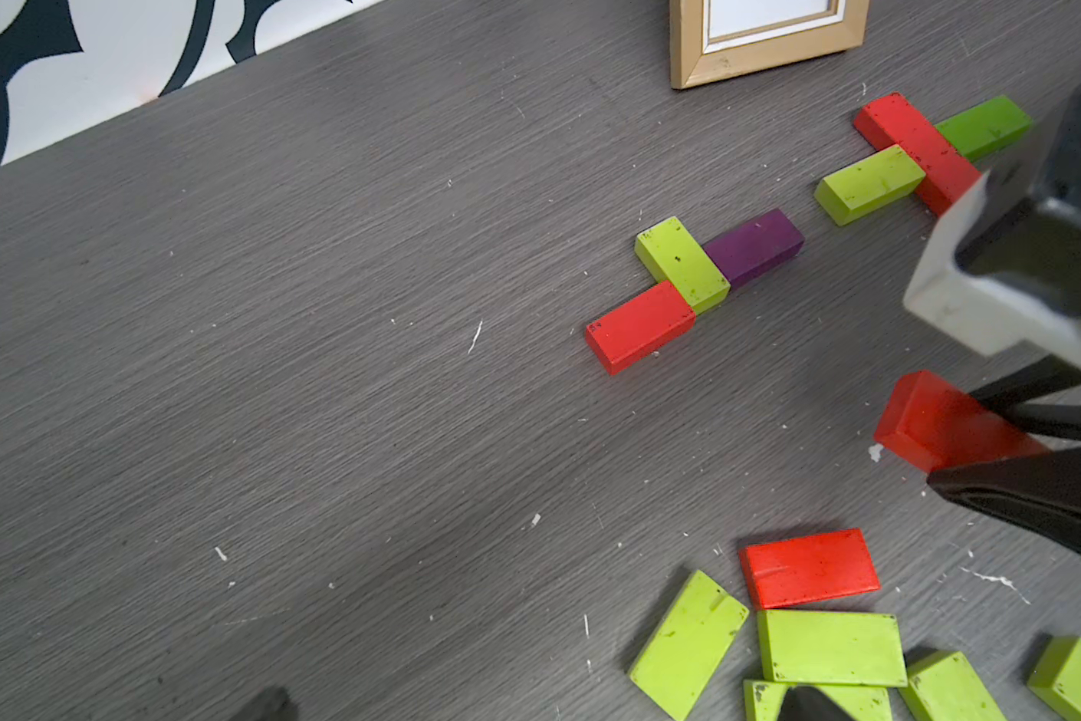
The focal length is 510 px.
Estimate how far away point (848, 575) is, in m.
0.25
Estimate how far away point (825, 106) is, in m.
0.38
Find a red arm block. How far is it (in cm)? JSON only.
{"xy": [937, 426], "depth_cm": 20.0}
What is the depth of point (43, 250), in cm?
38.4
